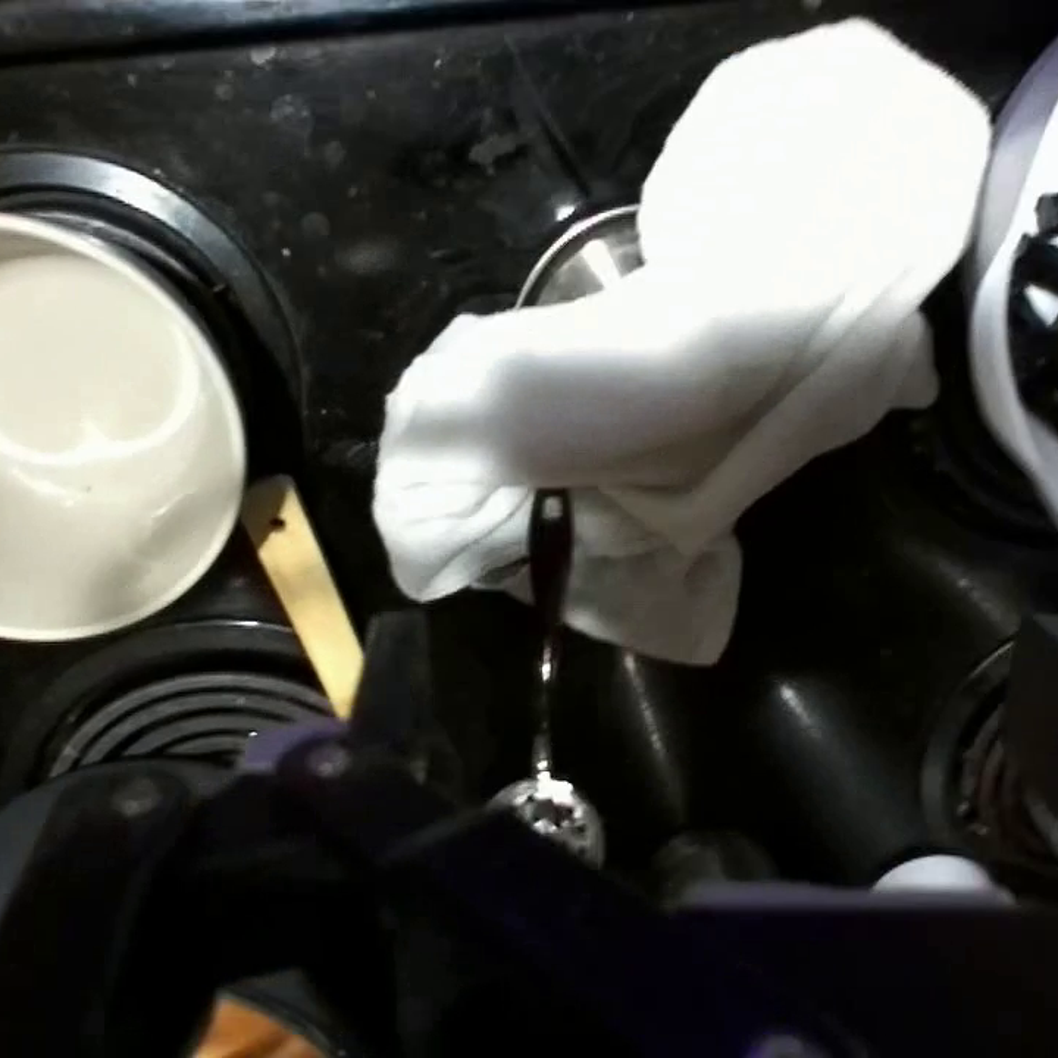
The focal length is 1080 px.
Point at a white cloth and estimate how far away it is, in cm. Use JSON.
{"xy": [651, 394], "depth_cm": 38.8}
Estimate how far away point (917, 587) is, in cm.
51.9
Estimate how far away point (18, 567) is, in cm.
42.5
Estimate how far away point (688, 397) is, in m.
0.39
